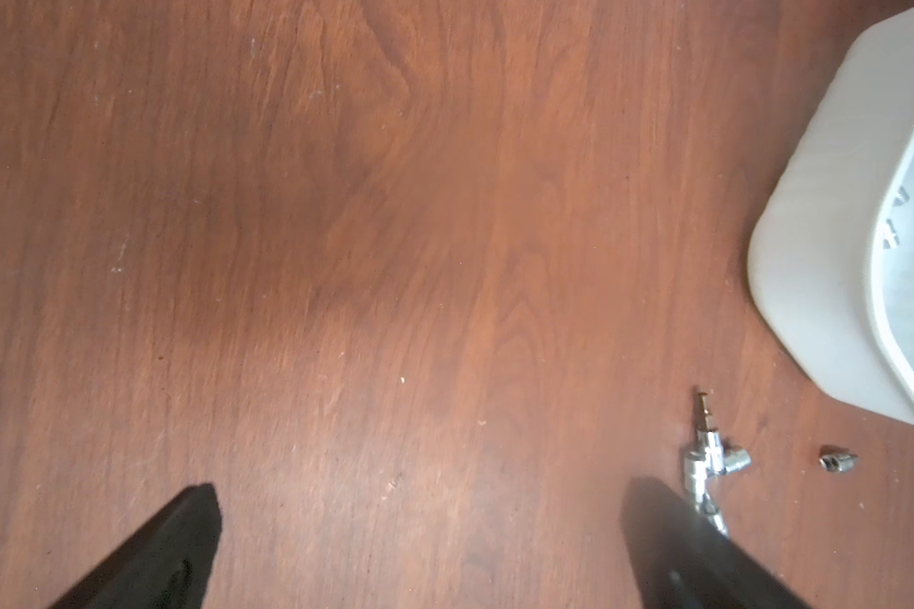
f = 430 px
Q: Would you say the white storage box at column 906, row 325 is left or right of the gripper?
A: right
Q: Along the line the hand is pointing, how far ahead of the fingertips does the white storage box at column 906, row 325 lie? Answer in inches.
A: 7.0 in
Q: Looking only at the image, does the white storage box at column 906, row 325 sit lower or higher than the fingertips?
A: higher
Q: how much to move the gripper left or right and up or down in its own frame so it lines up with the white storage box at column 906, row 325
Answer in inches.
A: right 12.9 in, down 3.6 in
